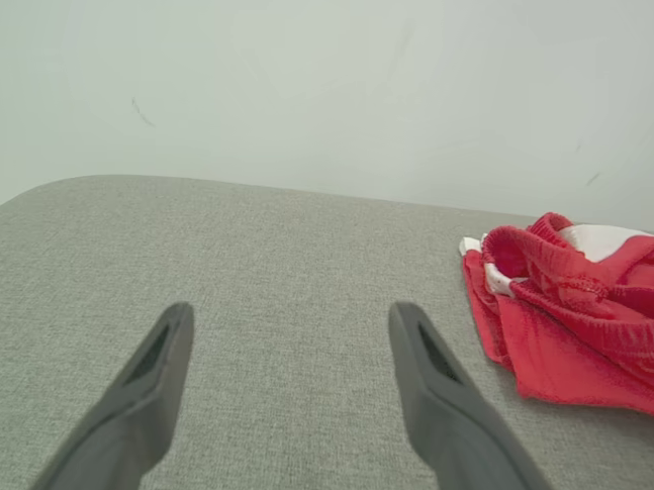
The spot at <70, 136> further away than the spot at <426, 238>? Write 1 for yes and 0 for no. 1
How far away from the viewer does the spot at <387, 475> sit? Report lengths in inches. 7.7 inches
How far from the spot at <453, 166> is the spot at <612, 55>? Report lengths in inches. 7.9 inches
depth from camera for the spot at <58, 18>
Report lengths in inches. 22.0 inches
Estimate the distance that separates the spot at <58, 18> and the spot at <426, 238>. Report lengths in inches. 19.8 inches
From the spot at <130, 103>, how far is the spot at <70, 136>? Report lengths in inches. 3.9 inches
What depth does the camera see the spot at <130, 103> at? Report lengths in inches. 23.5 inches
